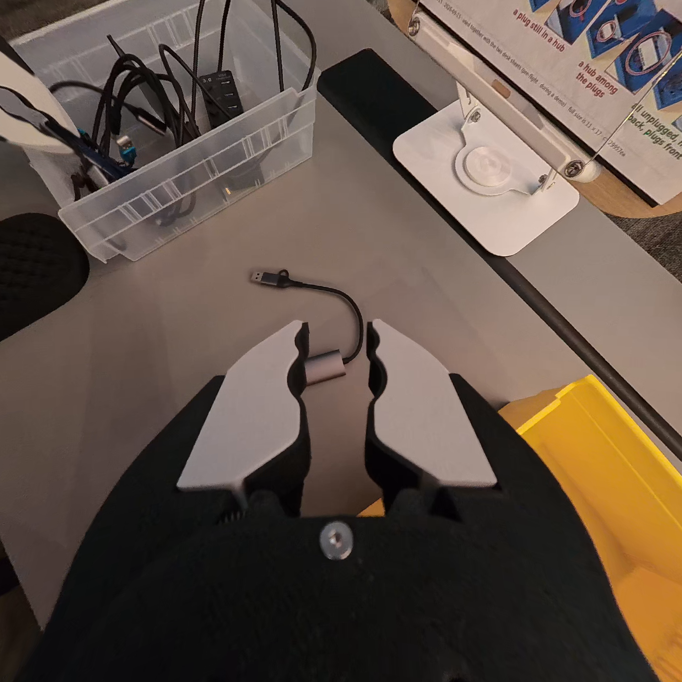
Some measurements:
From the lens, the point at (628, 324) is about 342 mm away.
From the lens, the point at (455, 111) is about 412 mm away.
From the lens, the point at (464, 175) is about 379 mm away.
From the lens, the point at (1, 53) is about 247 mm away.
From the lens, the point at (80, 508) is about 276 mm away.
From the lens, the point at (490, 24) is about 228 mm away.
